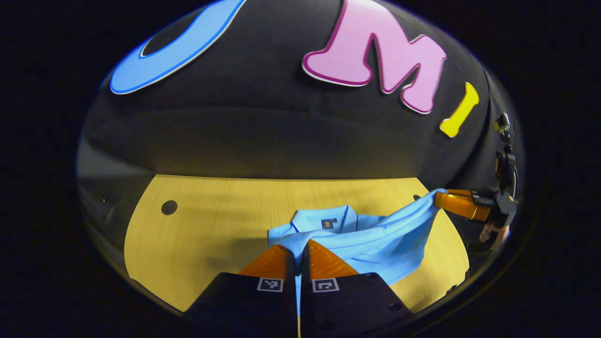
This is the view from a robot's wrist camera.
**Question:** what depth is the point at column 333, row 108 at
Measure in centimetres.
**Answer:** 23.5 cm

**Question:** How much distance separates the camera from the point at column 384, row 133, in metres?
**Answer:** 0.305 m

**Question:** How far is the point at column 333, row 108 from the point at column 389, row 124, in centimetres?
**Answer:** 14.7 cm

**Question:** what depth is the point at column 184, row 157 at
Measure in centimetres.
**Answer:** 27.4 cm

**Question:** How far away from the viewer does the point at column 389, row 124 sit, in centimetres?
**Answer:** 28.1 cm

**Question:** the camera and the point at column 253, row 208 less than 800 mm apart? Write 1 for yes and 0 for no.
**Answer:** 1

